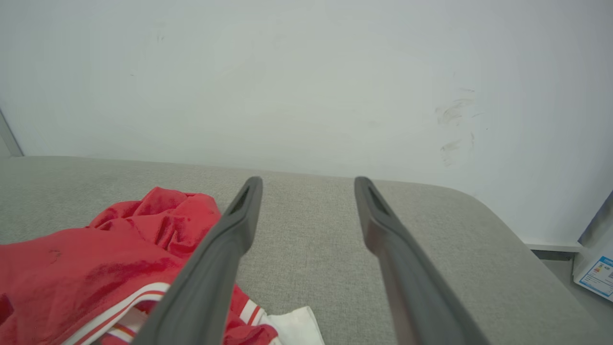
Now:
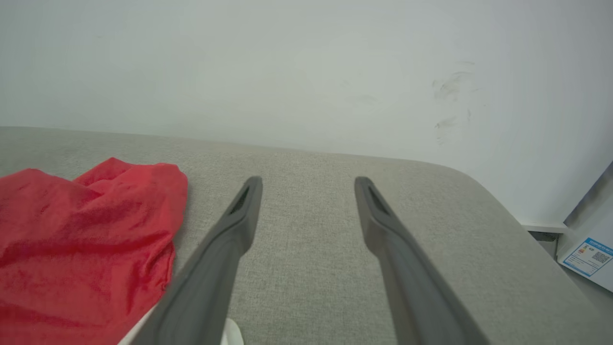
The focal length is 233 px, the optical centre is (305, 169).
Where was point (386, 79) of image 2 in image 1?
[391, 108]
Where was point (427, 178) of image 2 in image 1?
[432, 200]
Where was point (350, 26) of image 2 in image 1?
[357, 63]
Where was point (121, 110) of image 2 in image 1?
[150, 139]
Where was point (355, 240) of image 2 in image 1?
[366, 258]
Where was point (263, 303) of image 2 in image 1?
[288, 313]
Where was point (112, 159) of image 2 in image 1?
[157, 188]
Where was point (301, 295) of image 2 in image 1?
[320, 306]
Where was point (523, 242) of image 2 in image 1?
[524, 260]
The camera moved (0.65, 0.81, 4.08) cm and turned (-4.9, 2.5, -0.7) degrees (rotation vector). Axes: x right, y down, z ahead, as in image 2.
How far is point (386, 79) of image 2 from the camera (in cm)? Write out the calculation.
In image 1: (391, 108)
Lens distortion: small
Without the rotation = (391, 108) rotated by (4.9, -2.5, 0.7) degrees = (383, 88)
Parallax in y = 88 − 79 = 9 px, too small to triangulate
Estimated depth ≈ 53.9 cm
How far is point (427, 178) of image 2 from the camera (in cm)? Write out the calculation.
In image 1: (432, 200)
Lens distortion: small
Without the rotation = (432, 200) rotated by (4.9, -2.5, 0.7) degrees = (418, 181)
Parallax in x = 418 − 427 = -9 px, too small to triangulate
Estimated depth ≈ 38.8 cm
